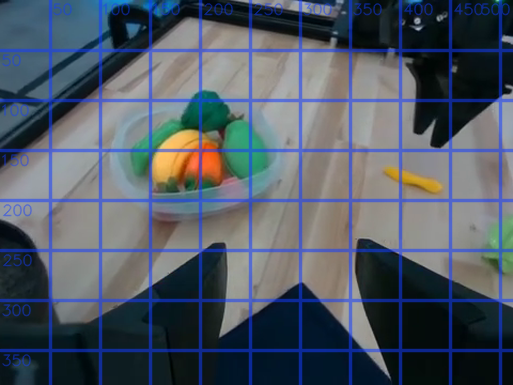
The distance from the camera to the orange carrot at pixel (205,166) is 354 mm.
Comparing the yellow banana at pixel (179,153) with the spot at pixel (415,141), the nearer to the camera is the yellow banana at pixel (179,153).
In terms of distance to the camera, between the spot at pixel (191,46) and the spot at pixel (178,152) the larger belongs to the spot at pixel (191,46).
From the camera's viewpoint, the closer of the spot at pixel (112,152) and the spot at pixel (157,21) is the spot at pixel (112,152).
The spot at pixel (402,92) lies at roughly 555 mm from the camera.
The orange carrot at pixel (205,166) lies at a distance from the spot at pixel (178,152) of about 41 mm.
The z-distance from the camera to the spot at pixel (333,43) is 661 mm.
